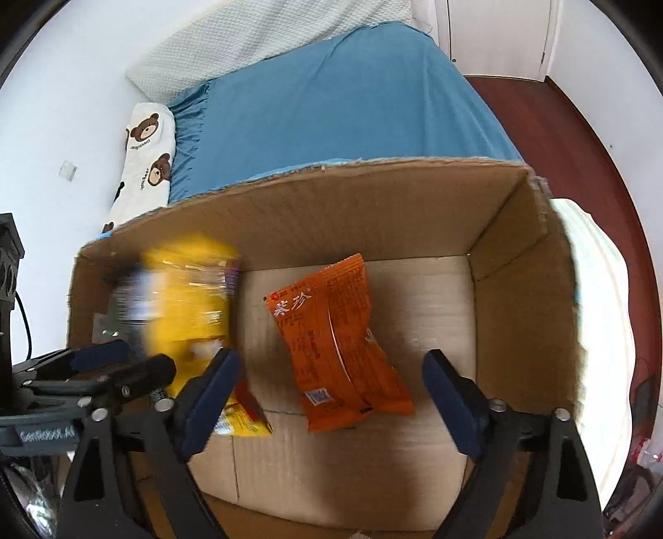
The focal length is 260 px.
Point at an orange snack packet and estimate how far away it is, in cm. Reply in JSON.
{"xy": [344, 375], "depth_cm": 14.8}
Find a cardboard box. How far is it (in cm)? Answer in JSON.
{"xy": [463, 246], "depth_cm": 15.2}
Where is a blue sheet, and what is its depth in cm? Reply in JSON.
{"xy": [376, 92], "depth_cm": 61.6}
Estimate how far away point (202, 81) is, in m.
0.891
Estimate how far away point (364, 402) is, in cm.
14.6
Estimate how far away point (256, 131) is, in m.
0.727
